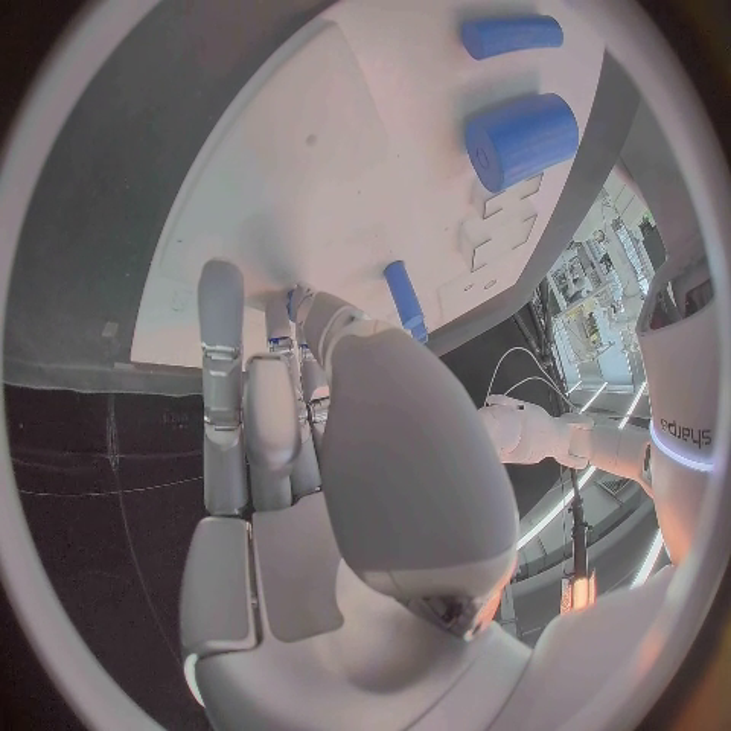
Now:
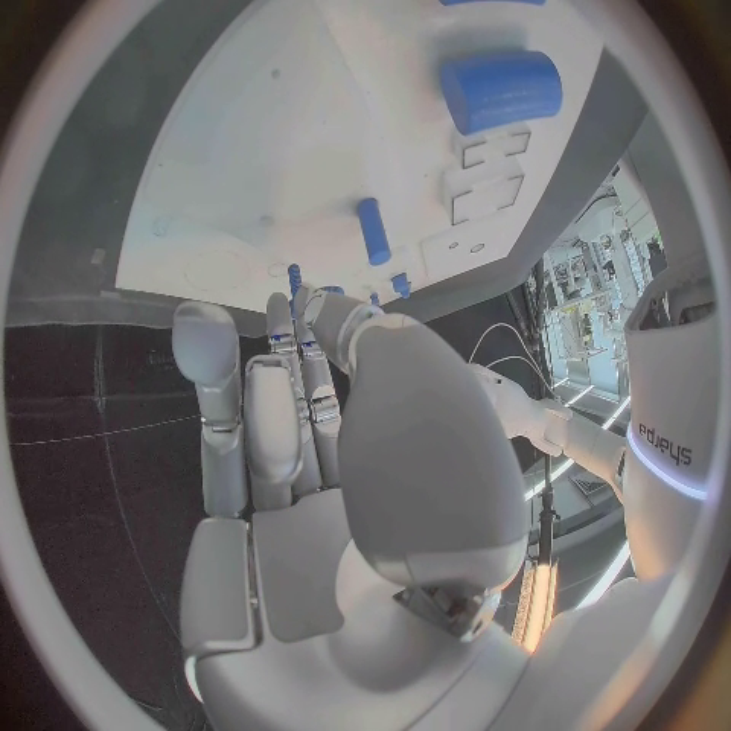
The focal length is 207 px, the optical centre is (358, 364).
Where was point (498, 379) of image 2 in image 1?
[520, 406]
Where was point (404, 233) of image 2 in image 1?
[424, 285]
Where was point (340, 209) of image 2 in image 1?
[369, 274]
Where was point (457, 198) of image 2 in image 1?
[478, 248]
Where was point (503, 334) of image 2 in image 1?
[517, 358]
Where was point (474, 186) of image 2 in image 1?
[492, 233]
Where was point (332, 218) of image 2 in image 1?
[358, 281]
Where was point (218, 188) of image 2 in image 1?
[244, 260]
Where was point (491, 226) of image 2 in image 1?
[502, 262]
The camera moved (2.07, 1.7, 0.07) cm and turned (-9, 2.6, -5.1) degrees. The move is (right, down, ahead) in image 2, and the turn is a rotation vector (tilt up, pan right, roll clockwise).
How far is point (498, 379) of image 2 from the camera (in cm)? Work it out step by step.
In image 1: (520, 406)
Lens distortion: too large to triangulate
Estimated depth ≈ 38.0 cm
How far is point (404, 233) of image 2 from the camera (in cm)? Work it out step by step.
In image 1: (424, 285)
Lens distortion: too large to triangulate
Estimated depth ≈ 20.4 cm
